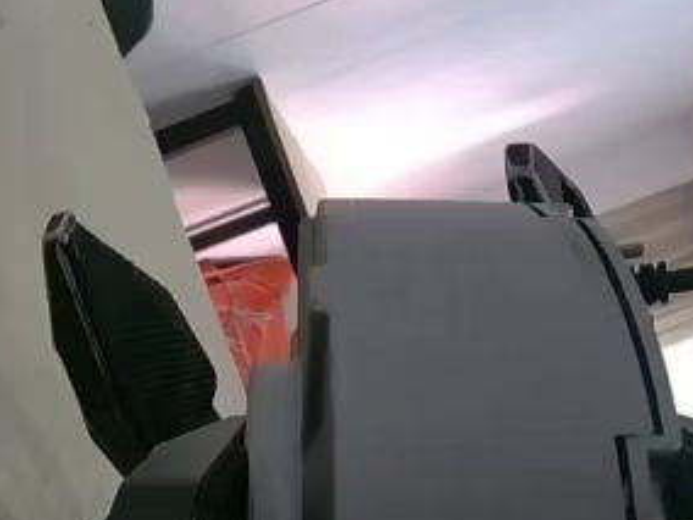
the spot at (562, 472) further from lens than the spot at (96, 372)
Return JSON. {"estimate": false}
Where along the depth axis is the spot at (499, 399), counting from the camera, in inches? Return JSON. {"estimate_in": 3.2}
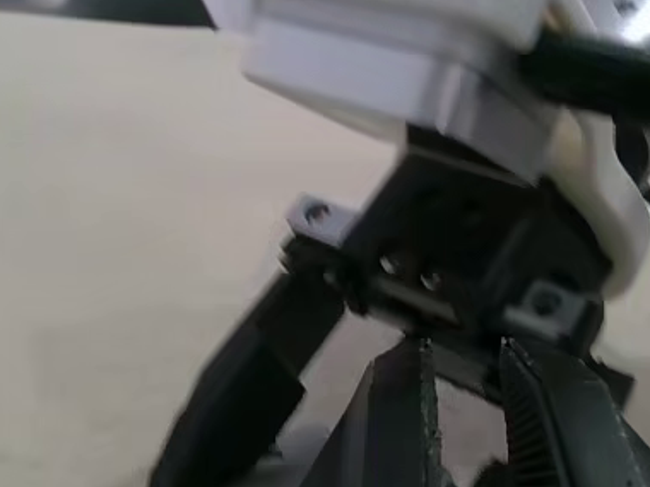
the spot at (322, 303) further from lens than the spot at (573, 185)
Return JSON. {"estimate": true}
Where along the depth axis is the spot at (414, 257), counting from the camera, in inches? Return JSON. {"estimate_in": 5.3}
